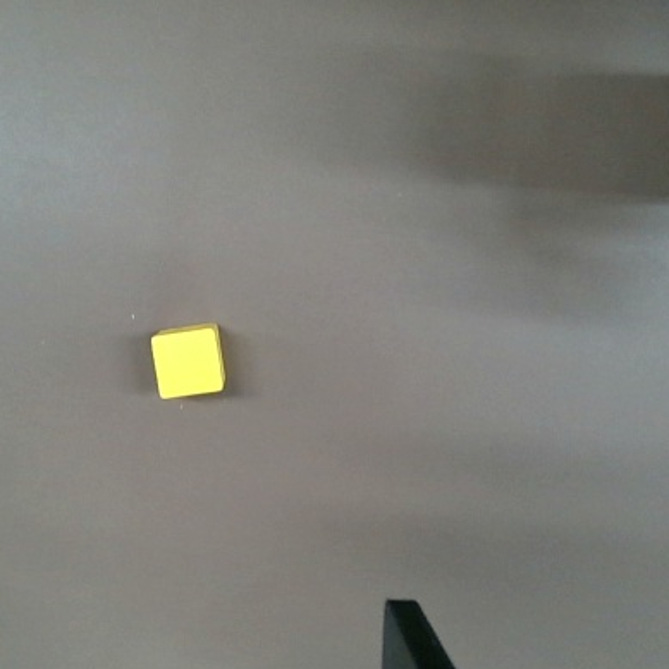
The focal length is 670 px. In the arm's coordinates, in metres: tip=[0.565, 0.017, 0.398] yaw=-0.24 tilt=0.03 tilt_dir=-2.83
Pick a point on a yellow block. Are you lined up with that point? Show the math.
Yellow block: pixel (190, 370)
Where the gripper would land: (233, 381)
Offset right in the picture ≈ -0.033 m
Offset up in the picture ≈ 0.017 m
Picture right, in the arm's axes = (cos(yaw), sin(yaw)) = (cos(-0.24), sin(-0.24)) = (0.971, -0.238)
Picture up, in the arm's axes = (-sin(yaw), cos(yaw)) = (0.238, 0.971)
Move = offset right · picture right + offset up · picture up = -0.033 · (0.971, -0.238) + 0.017 · (0.238, 0.971) = (-0.028, 0.024) m
Target = tip + move = (0.565, 0.017) + (-0.028, 0.024) = (0.537, 0.041) m
Length of the move = √((-0.028)² + 0.024²) = 0.037 m
Lined up (within 0.02 m)? 0.037 ≥ 0.02, so no
